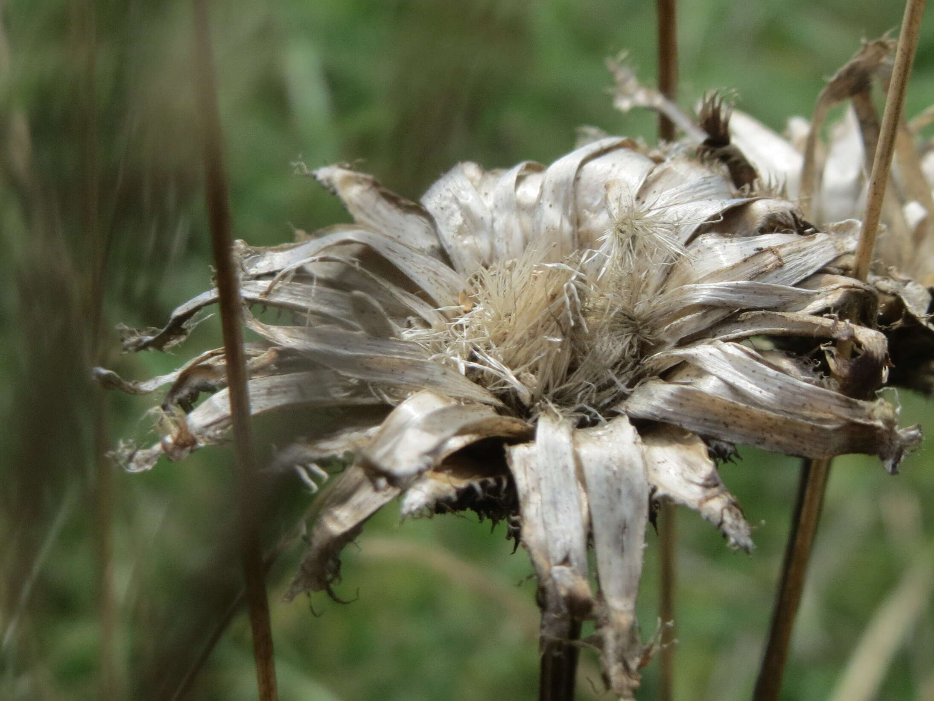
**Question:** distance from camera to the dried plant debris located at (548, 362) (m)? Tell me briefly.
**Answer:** The z-distance from the camera to the dried plant debris located at (548, 362) is 0.107 m.

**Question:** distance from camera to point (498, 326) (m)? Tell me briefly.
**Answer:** The z-distance from the camera to point (498, 326) is 0.108 m.

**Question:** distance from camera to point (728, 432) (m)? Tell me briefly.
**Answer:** The z-distance from the camera to point (728, 432) is 0.097 m.

